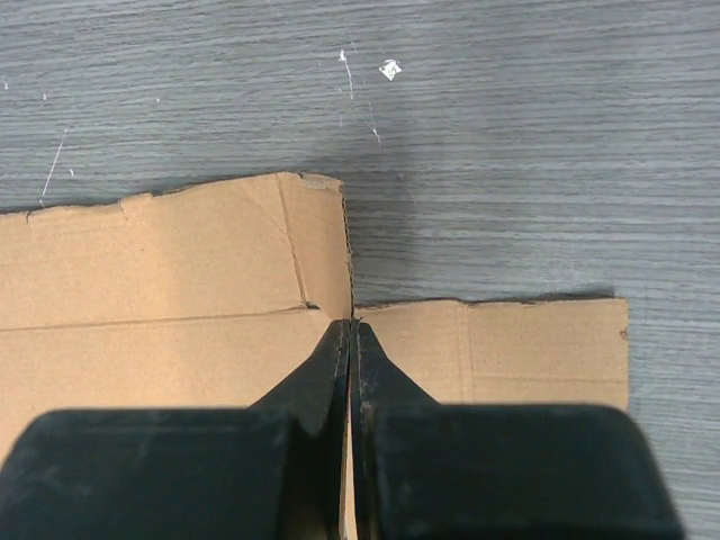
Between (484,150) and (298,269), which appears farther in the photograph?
(298,269)

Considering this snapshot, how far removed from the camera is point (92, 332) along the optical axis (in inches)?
8.56

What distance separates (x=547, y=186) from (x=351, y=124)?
78 mm

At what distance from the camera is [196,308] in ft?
0.667

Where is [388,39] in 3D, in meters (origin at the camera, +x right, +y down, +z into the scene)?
(0.013, -0.088, 0.165)

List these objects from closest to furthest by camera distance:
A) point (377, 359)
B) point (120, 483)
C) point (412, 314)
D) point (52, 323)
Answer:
point (120, 483), point (377, 359), point (412, 314), point (52, 323)

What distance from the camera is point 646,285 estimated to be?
0.164 meters

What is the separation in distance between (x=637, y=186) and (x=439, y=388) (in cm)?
10.9

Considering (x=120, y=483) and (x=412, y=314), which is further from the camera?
(x=412, y=314)

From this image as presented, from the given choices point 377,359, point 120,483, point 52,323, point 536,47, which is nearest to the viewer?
point 120,483

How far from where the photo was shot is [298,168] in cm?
18.2

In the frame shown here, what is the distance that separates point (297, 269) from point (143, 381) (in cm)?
10.1

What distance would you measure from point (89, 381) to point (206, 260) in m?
0.097

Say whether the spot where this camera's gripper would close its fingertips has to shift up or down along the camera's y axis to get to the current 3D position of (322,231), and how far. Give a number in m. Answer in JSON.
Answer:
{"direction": "up", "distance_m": 0.036}

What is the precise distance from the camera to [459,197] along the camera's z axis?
0.171 m

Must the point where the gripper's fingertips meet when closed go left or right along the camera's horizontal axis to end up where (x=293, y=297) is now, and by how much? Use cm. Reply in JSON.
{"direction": "left", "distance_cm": 2.4}

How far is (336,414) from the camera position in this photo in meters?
0.076

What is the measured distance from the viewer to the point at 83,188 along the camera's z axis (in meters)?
0.204

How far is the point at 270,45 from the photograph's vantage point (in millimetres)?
174

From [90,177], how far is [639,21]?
22.9 cm

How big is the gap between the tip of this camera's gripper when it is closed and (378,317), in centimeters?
4.1

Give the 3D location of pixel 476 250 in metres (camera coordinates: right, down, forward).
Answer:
(0.048, -0.010, 0.174)

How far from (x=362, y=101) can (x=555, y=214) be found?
8.5 centimetres

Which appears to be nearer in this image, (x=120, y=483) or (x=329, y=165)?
(x=120, y=483)

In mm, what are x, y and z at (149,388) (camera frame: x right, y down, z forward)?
(-102, 56, 218)

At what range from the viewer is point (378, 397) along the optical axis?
83mm

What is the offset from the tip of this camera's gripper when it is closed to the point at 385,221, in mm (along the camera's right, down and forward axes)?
(15, -40, 30)
